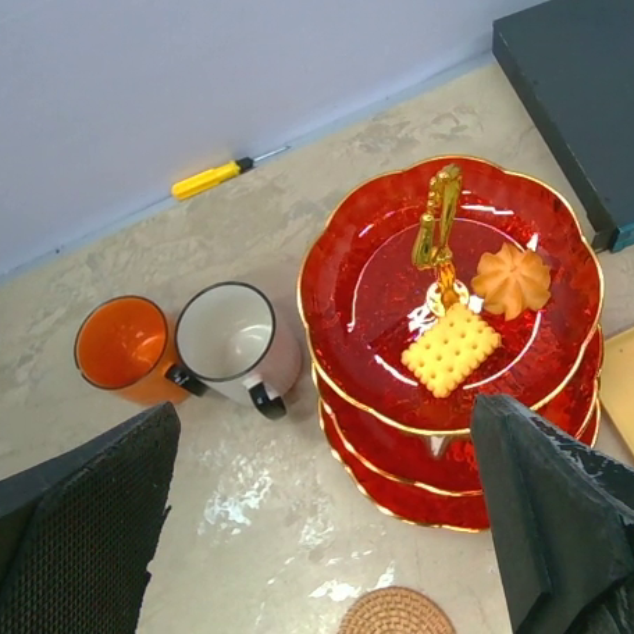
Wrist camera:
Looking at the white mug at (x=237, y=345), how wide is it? 0.114 meters
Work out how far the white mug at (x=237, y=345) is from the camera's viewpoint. 0.551 meters
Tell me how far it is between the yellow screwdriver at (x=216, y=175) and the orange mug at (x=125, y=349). 0.229 meters
